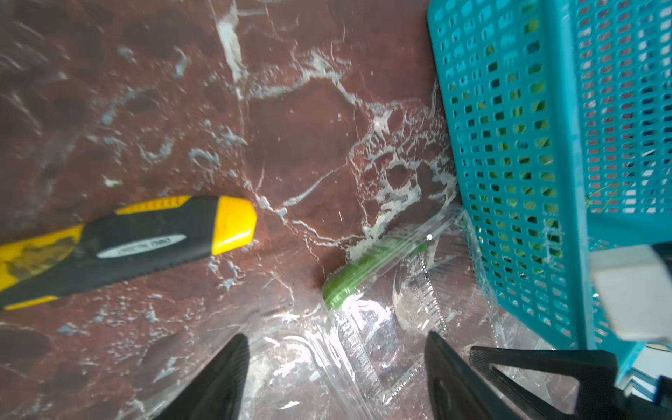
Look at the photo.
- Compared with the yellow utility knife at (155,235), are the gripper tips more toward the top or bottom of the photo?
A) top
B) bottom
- B) bottom
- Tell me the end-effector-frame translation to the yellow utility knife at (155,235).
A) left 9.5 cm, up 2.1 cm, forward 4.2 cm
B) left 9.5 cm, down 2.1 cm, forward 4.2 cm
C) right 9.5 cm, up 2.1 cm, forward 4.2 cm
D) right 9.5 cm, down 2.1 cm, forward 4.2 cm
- A) left 9.5 cm, up 2.1 cm, forward 4.2 cm
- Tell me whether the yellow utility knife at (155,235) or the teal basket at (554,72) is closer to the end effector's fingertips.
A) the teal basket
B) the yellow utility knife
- B) the yellow utility knife
